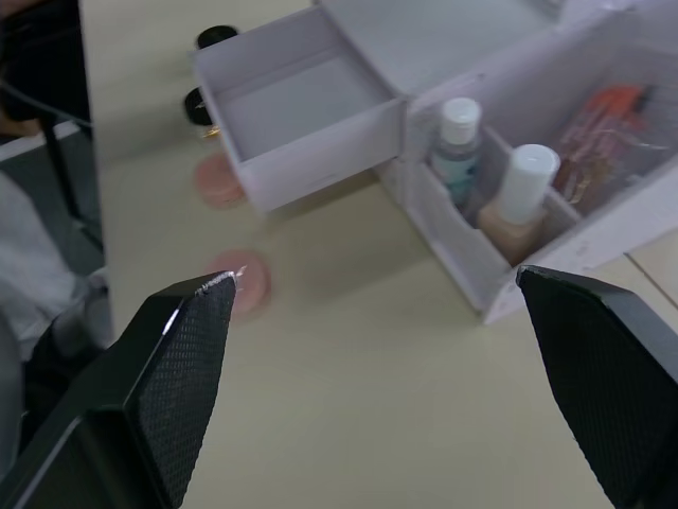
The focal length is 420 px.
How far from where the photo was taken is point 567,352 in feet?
0.27

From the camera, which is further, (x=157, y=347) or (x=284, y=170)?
(x=284, y=170)

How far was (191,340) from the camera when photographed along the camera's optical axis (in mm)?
73

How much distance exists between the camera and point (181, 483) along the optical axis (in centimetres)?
6.8

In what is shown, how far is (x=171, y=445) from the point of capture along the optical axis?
2.54 inches

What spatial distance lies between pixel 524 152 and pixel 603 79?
149 mm

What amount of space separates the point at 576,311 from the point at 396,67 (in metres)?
0.23

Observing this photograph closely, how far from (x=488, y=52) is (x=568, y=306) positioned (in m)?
0.23

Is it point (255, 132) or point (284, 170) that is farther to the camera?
point (255, 132)

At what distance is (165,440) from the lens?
2.49 inches

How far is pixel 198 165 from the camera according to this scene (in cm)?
39.3

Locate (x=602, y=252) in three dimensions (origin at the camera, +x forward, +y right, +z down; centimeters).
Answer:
(27.5, 17.7, 0.2)

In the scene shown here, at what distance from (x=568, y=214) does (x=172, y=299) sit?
223 mm

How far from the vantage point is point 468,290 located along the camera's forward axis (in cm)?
29.3

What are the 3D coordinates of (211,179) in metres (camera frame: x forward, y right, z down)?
(0.380, -0.116, -0.065)

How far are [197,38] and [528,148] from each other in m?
0.41

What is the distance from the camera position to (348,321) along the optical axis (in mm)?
305

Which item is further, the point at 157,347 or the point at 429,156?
the point at 429,156

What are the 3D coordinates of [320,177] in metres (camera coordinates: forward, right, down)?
(0.280, -0.012, -0.049)

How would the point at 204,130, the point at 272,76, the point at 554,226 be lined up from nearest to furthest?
1. the point at 554,226
2. the point at 272,76
3. the point at 204,130

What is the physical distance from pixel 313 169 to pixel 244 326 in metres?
0.13

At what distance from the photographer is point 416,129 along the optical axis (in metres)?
0.27

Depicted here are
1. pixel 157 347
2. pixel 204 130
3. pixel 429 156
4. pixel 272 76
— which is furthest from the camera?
pixel 204 130
